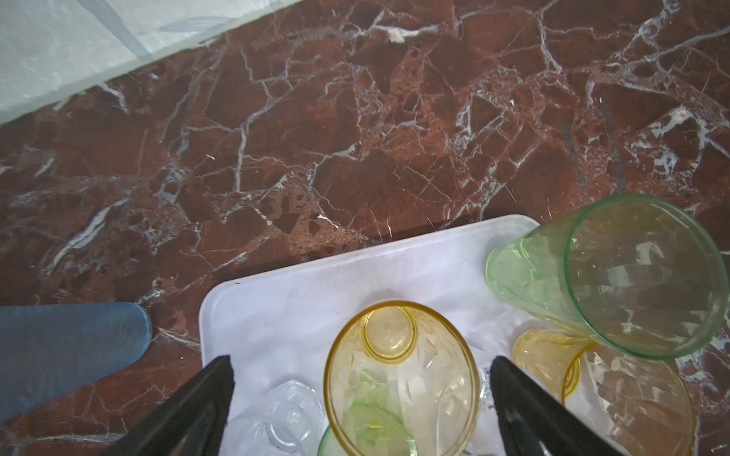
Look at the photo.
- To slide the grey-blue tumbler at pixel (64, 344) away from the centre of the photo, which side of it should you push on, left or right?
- Right
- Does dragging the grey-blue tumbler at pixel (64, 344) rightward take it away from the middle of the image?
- No
